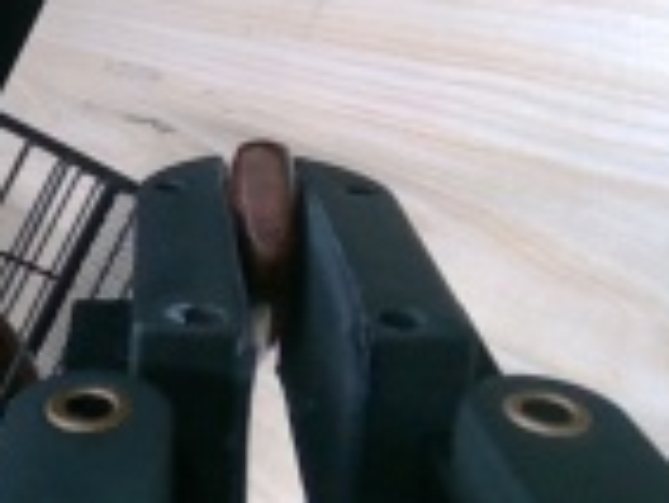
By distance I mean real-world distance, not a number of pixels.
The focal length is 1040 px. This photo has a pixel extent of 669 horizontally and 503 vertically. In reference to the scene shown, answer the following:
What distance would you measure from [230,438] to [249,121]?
0.38 m

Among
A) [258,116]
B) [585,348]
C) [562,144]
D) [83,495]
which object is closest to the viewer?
[83,495]

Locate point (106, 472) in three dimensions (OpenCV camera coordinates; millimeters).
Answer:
(-14, 14, 63)

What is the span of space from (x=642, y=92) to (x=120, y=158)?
271 millimetres

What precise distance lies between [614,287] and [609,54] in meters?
0.08

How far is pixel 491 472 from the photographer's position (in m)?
0.07

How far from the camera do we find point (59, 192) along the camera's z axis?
539 mm

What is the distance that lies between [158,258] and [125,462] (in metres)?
0.03

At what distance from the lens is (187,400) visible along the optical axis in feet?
0.25

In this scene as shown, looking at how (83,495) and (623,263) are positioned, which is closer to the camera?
(83,495)

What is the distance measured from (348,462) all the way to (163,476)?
0.75 inches

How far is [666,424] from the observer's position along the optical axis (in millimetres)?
287

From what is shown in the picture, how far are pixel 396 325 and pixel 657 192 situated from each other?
0.25m

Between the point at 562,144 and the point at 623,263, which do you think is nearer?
the point at 623,263

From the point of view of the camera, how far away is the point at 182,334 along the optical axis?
0.247 feet

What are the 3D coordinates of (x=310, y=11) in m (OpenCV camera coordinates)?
(-0.011, -0.104, 0.446)

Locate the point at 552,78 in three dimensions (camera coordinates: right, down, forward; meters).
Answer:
(0.069, -0.057, 0.349)

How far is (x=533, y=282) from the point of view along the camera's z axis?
32.7cm

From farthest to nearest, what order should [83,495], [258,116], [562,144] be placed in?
[258,116] → [562,144] → [83,495]

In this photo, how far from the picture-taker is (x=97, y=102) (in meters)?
0.55

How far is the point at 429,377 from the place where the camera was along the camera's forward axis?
3.00 inches

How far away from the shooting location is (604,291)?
12.22 inches

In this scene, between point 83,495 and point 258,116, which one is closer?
point 83,495
